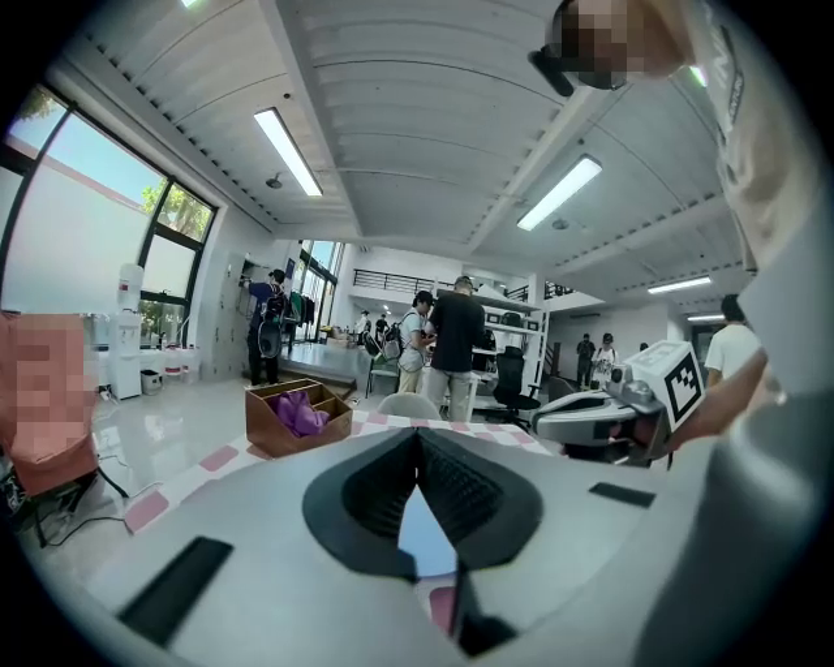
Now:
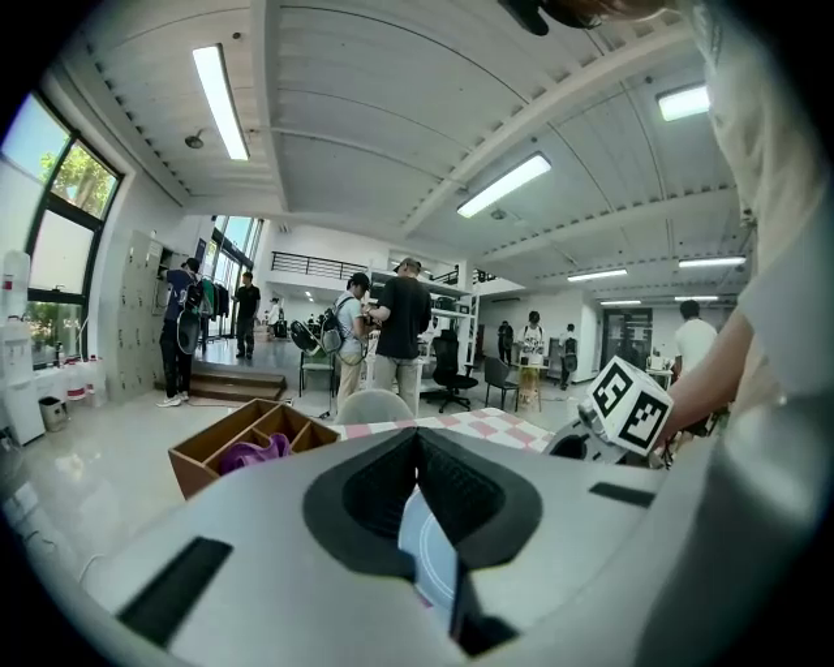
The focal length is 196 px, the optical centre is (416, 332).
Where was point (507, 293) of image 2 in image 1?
[585, 308]
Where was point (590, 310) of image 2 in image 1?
[677, 327]
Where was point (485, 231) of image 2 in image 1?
[551, 242]
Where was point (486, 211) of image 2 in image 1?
[547, 222]
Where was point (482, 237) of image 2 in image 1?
[550, 249]
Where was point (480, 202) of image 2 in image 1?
[538, 213]
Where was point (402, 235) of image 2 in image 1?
[468, 251]
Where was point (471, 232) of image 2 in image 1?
[537, 244]
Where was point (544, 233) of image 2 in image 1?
[615, 240]
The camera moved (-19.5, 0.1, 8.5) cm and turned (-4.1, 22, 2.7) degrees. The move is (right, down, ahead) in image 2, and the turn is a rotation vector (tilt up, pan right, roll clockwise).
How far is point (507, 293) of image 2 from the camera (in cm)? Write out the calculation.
Same point in image 1: (585, 308)
Lens distortion: too large to triangulate
Estimated depth ≈ 554.4 cm
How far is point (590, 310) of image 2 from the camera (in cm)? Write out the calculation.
Same point in image 1: (677, 327)
Lens distortion: too large to triangulate
Estimated depth ≈ 474.9 cm
